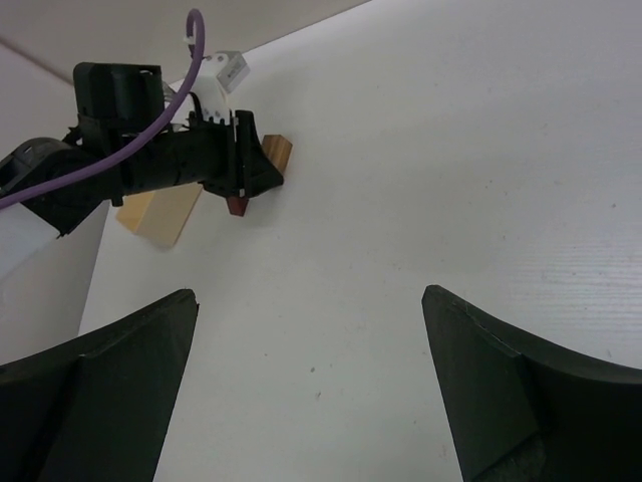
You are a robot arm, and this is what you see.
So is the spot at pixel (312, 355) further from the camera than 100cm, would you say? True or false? false
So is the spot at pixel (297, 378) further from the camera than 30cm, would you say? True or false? true
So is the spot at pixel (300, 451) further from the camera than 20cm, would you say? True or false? true
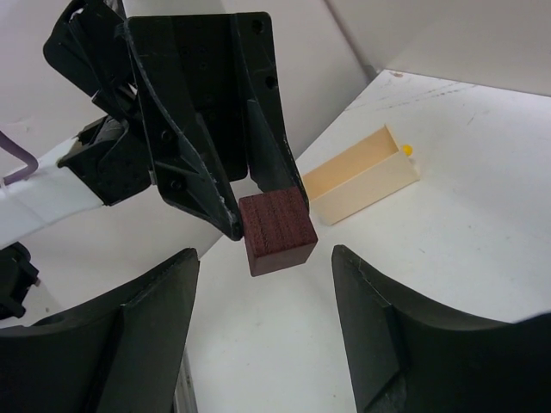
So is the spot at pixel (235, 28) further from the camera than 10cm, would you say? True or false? true
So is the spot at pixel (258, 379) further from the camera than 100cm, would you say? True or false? false
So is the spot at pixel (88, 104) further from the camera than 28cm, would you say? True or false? true
